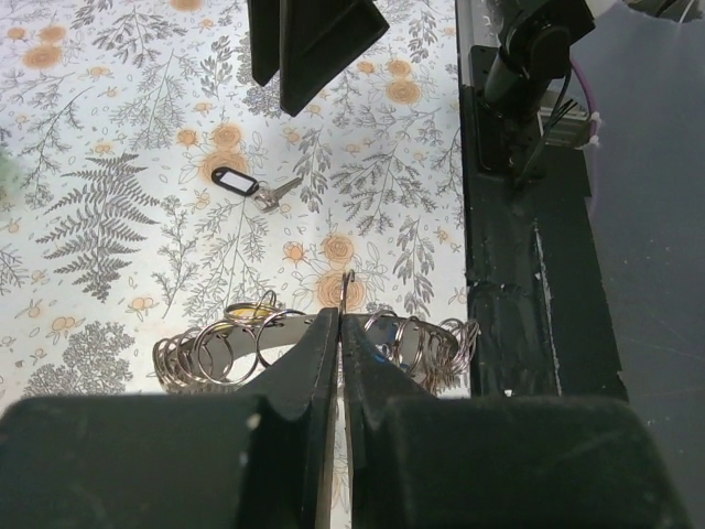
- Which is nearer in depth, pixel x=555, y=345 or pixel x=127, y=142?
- Pixel x=555, y=345 is nearer.
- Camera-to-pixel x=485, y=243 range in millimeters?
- Its depth is about 399 mm.
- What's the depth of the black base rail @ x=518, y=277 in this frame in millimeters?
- It's about 384 mm away.
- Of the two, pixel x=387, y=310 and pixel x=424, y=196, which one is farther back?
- Pixel x=424, y=196 is more distant.
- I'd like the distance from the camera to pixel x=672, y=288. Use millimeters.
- It's roughly 389 mm from the lens.
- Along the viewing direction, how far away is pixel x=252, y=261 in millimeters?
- Approximately 372 mm.
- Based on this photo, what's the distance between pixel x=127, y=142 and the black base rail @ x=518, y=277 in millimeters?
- roughly 396 mm
